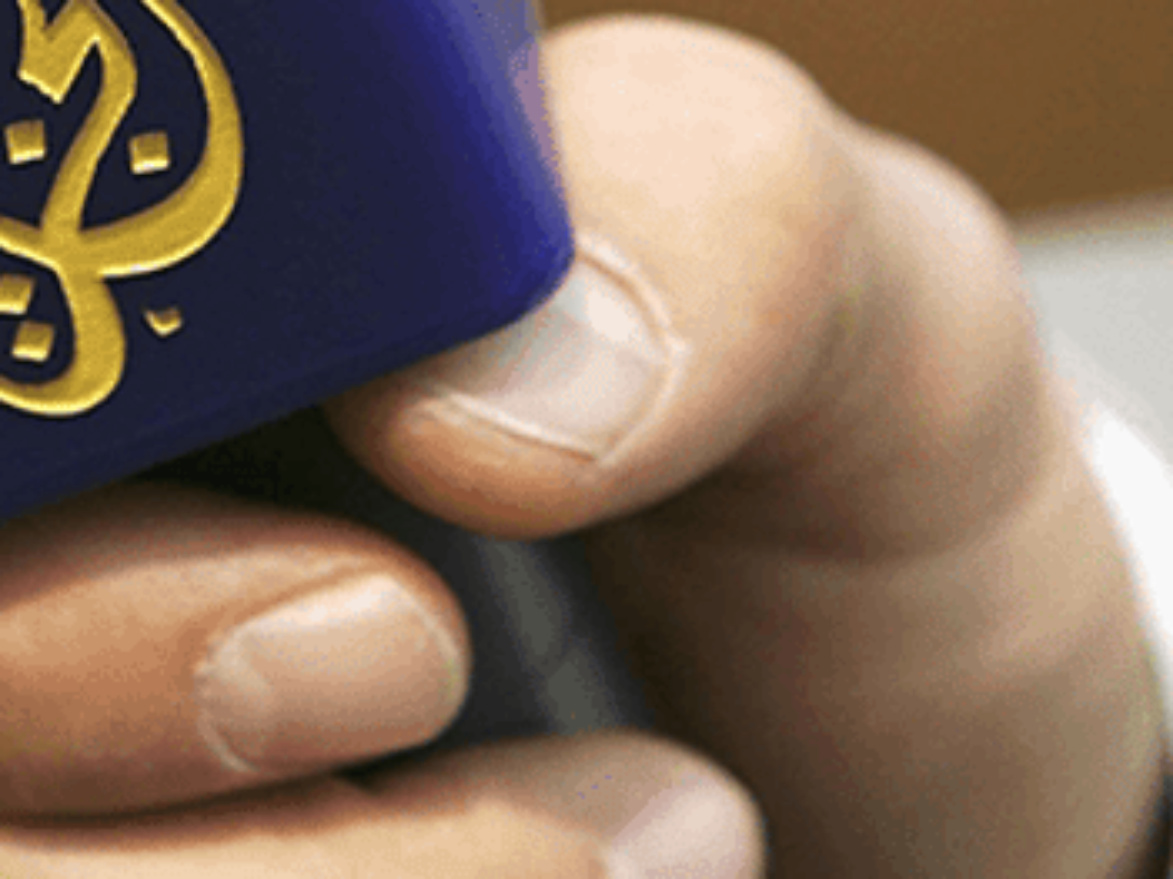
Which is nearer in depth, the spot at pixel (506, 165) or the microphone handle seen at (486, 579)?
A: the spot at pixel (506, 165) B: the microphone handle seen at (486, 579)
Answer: A: the spot at pixel (506, 165)
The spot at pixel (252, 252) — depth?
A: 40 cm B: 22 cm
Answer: B: 22 cm
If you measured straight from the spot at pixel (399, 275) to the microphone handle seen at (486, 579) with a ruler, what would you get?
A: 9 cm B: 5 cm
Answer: B: 5 cm
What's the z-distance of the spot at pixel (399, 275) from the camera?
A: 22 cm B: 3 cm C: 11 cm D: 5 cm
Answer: A: 22 cm
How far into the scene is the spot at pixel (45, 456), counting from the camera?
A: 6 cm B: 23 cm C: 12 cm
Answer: B: 23 cm
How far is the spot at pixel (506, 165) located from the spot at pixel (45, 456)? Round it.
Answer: 3 cm
